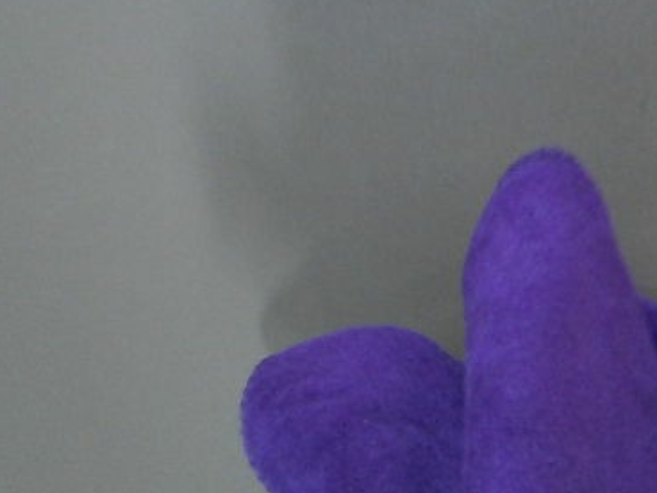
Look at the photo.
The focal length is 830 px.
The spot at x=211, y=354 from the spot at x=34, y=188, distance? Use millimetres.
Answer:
84mm
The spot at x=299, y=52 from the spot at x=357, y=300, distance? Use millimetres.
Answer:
83mm
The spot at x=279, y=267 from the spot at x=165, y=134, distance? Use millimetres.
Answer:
58mm
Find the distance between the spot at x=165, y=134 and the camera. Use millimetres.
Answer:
279mm
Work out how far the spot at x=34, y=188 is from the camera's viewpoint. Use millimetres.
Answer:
290mm
